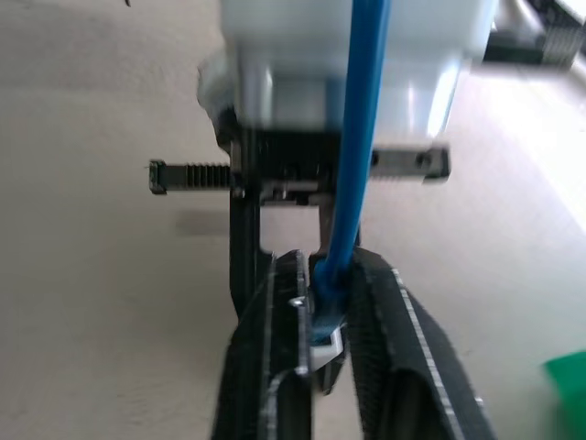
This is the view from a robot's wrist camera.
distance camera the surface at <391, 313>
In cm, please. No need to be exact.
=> 7
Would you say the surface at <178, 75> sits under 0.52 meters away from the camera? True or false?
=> True
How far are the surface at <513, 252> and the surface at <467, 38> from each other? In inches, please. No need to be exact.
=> 6
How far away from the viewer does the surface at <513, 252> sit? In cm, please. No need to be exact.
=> 18
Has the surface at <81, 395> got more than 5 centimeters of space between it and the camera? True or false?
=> True
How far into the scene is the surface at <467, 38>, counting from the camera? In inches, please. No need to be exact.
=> 3
